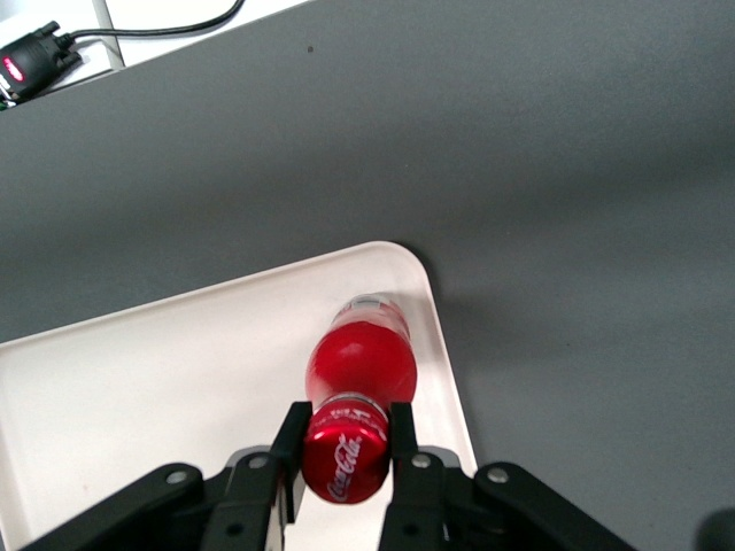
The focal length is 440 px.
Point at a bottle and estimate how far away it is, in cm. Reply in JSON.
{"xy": [361, 370], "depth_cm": 17.3}
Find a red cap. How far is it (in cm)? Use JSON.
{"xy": [346, 459], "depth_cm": 12.5}
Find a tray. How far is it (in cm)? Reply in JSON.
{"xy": [190, 378], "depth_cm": 33.0}
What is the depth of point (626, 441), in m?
0.30
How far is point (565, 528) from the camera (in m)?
0.08
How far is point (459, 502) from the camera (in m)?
0.10
